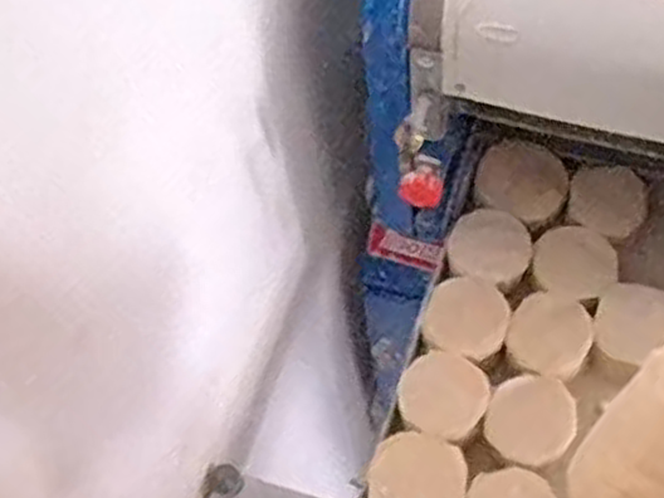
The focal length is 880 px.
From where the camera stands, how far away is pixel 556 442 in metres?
0.743

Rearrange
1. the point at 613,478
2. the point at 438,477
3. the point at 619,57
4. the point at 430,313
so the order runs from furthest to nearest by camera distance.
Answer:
1. the point at 430,313
2. the point at 438,477
3. the point at 619,57
4. the point at 613,478

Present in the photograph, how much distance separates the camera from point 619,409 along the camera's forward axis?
1.361 feet

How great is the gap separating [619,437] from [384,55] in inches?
13.85

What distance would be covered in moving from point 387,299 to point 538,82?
1.427ft

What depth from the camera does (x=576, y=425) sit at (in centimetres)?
74.7

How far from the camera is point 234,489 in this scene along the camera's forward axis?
2.384ft

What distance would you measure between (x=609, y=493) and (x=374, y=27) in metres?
0.376

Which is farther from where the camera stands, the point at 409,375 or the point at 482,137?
the point at 482,137

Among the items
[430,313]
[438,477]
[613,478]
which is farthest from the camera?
[430,313]

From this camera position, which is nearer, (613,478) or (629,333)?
(613,478)

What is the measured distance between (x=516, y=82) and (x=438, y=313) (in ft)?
0.869

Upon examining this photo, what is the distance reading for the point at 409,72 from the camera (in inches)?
25.66

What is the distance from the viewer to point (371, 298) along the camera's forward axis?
1004 millimetres

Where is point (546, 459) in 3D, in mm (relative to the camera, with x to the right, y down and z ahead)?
(182, 180, 738)

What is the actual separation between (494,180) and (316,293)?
20.9 centimetres

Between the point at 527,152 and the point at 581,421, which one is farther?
the point at 527,152

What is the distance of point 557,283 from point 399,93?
0.256 m

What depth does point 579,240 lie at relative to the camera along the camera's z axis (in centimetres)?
81.2

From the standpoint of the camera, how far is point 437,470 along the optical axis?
2.432 ft

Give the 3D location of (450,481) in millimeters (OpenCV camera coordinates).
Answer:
(100, 195, 737)

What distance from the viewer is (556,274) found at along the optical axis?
811 mm

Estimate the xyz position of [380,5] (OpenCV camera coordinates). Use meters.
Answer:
(0.035, -0.173, 0.628)
